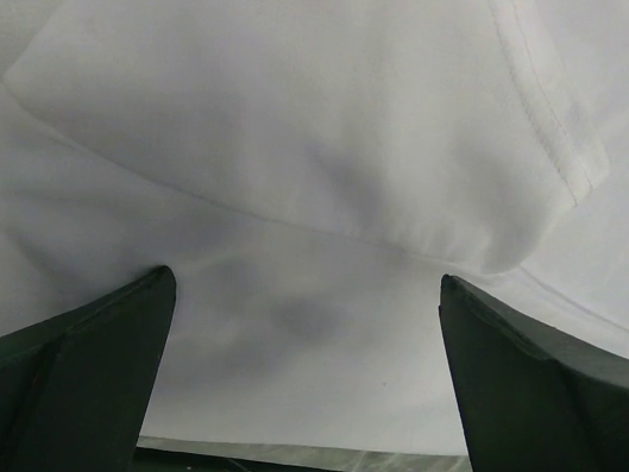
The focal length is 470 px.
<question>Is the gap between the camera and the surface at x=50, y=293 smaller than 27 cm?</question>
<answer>yes</answer>
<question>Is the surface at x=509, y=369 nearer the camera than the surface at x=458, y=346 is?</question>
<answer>yes</answer>
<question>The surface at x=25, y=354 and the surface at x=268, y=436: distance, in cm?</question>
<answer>15.7 cm</answer>
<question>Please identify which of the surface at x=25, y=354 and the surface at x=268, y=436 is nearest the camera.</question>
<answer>the surface at x=25, y=354</answer>
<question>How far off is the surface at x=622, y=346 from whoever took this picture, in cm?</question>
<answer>32.3 cm</answer>
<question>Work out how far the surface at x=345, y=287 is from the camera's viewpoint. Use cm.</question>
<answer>18.8 cm</answer>
